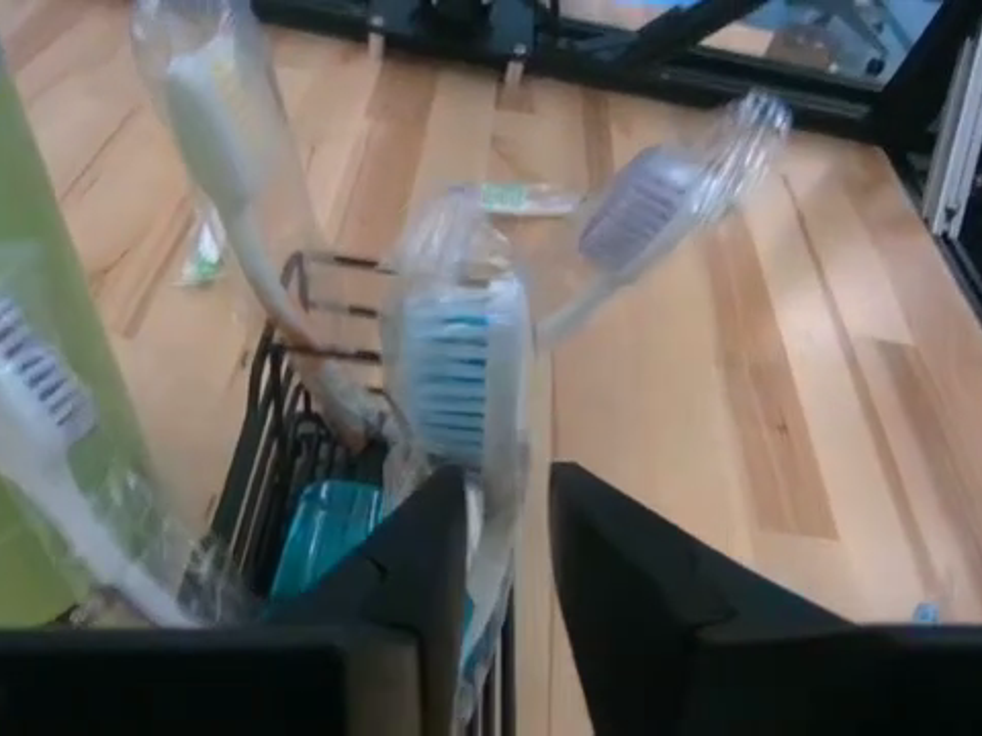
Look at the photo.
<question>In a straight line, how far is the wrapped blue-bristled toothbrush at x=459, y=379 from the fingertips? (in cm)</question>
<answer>The fingertips are 2.1 cm from the wrapped blue-bristled toothbrush at x=459, y=379.</answer>
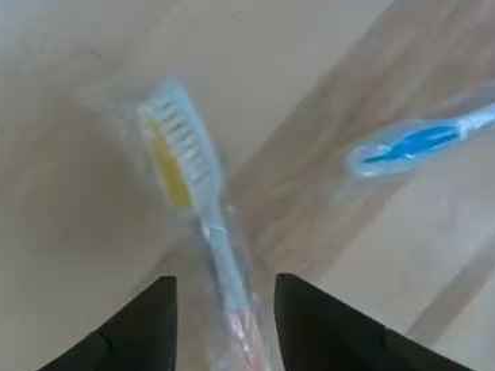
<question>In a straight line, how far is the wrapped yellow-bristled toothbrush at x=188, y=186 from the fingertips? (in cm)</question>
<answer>The fingertips are 2.9 cm from the wrapped yellow-bristled toothbrush at x=188, y=186.</answer>
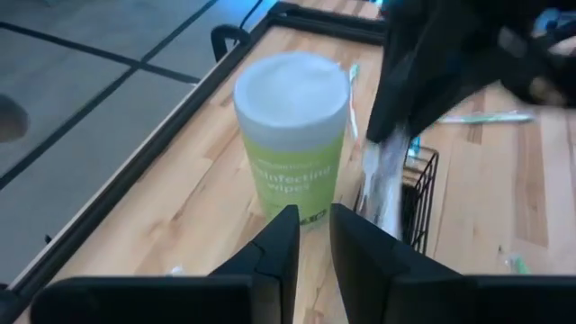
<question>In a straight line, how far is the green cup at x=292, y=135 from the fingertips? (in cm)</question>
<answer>The fingertips are 13.7 cm from the green cup at x=292, y=135.</answer>
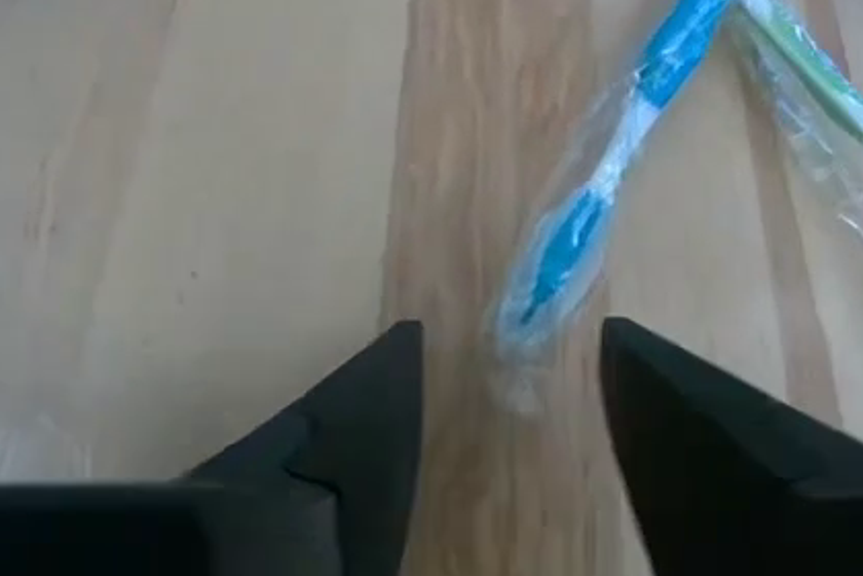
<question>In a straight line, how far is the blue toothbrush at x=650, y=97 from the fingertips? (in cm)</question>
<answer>The fingertips are 6.9 cm from the blue toothbrush at x=650, y=97.</answer>
